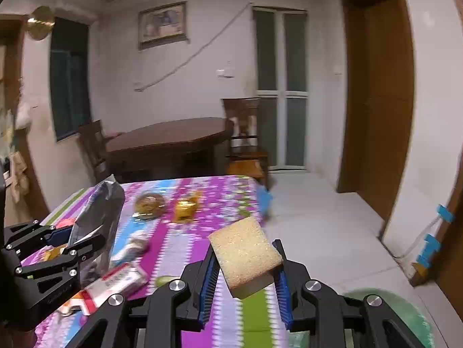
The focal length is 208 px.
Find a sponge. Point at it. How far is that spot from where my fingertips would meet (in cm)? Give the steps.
Where the fingertips would meet: at (246, 248), depth ≈ 12.9 cm
Sponge: at (246, 253), depth ≈ 9.9 cm
Forward = object depth − fingertip depth = 9.9 − 12.9 = -3.0 cm
Right of the fingertips ≈ 0.0 cm
Down from the fingertips ≈ -0.6 cm
Straight-line distance = √(forward² + right² + down²) = √((-3.0)² + 0.0² + (-0.6)²) = 3.1 cm
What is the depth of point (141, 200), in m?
0.54
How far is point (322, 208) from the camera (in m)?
1.94
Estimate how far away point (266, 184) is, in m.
2.29
